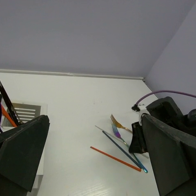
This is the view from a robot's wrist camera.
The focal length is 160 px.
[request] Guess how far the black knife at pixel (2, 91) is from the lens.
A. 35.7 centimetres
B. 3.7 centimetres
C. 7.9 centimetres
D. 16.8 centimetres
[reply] A.
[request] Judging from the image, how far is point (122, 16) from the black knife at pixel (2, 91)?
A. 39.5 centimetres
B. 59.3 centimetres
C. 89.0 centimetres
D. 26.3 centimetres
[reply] B.
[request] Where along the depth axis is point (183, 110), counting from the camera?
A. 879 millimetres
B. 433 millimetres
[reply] A.
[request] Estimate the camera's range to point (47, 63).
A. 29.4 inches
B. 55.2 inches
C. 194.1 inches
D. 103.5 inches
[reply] A.
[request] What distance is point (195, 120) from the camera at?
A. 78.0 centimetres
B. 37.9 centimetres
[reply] B.
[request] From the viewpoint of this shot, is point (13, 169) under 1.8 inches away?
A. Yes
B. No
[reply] B.
